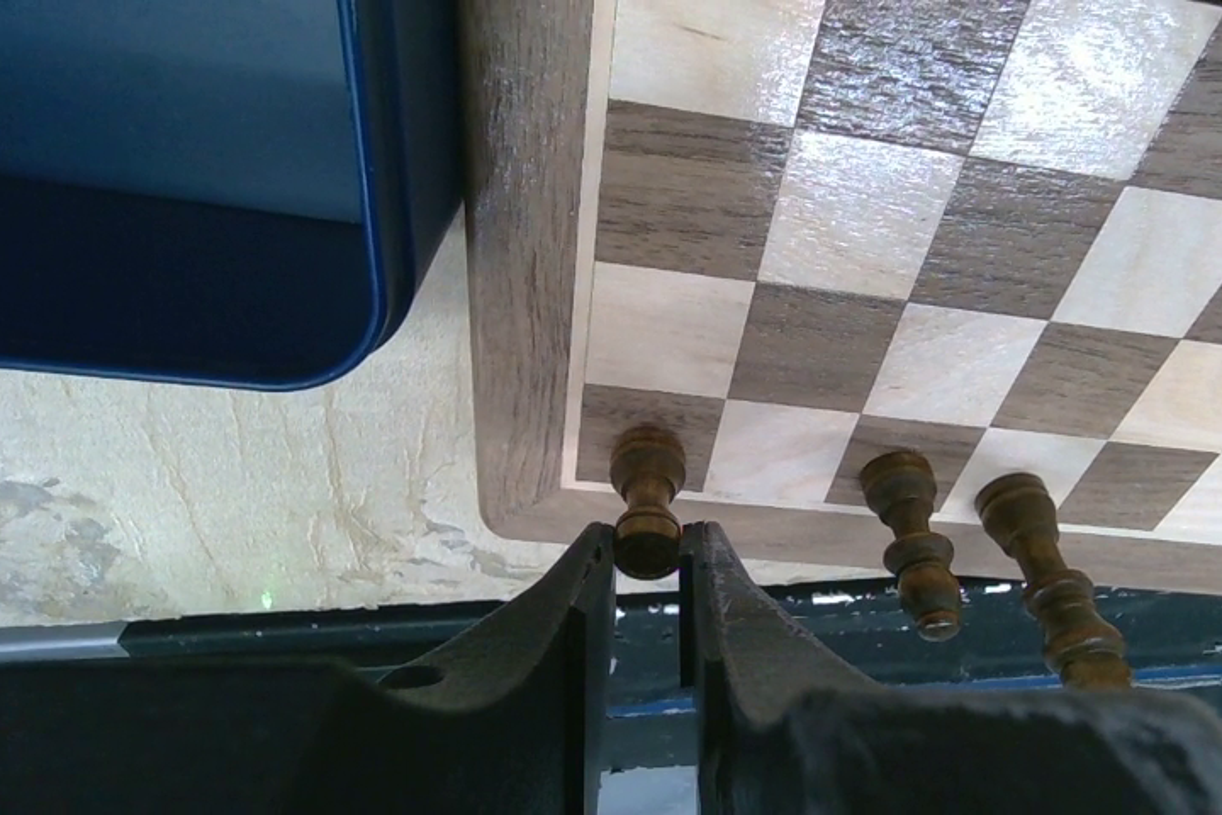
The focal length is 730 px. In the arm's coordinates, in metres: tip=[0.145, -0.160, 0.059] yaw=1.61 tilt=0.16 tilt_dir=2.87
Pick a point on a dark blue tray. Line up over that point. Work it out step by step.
Dark blue tray: pixel (214, 165)
Spot straight below the gripper: (660, 537)
Error right in the picture ≈ -0.086 m
Error up in the picture ≈ 0.061 m
Picture right, in the arm's axes = (cos(yaw), sin(yaw)) = (cos(1.61), sin(1.61)) = (-0.039, 0.999)
Picture up, in the arm's axes = (-sin(yaw), cos(yaw)) = (-0.999, -0.039)
Move = error right · picture right + error up · picture up = -0.086 · (-0.039, 0.999) + 0.061 · (-0.999, -0.039) = (-0.058, -0.088) m
New position = tip + move = (0.145, -0.160) + (-0.058, -0.088) = (0.087, -0.248) m
Distance to move = √((-0.058)² + (-0.088)²) = 0.105 m
Lined up already (within 0.02 m)? 0.105 ≥ 0.02, so no
